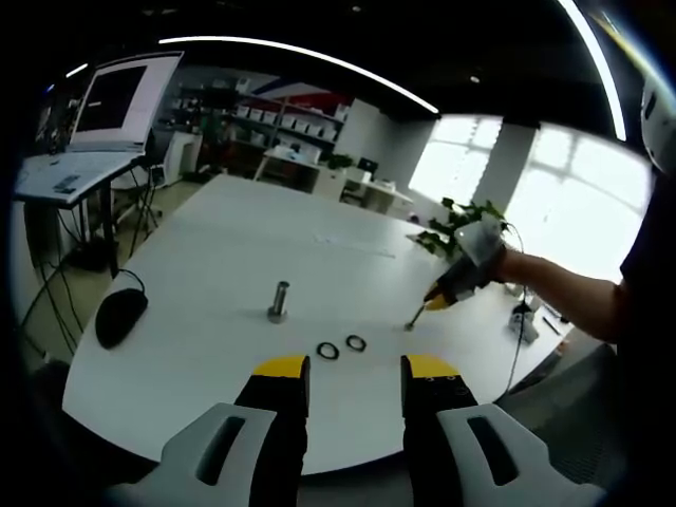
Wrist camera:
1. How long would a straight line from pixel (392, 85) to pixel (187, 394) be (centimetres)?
568.7 cm
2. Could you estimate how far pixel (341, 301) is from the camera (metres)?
0.453 m
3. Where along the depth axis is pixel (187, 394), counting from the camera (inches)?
6.6 in
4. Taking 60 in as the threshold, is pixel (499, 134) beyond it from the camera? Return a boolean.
true
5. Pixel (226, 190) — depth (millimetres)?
812 mm
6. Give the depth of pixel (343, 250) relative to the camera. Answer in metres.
0.691 m
